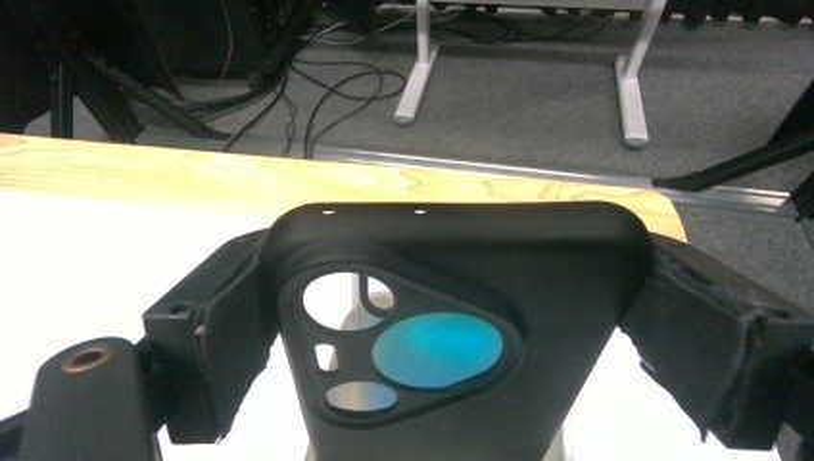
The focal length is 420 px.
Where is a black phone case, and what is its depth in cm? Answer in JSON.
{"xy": [452, 325], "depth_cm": 8.7}
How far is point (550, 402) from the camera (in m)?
0.10
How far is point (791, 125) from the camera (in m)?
1.07
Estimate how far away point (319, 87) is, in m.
1.60
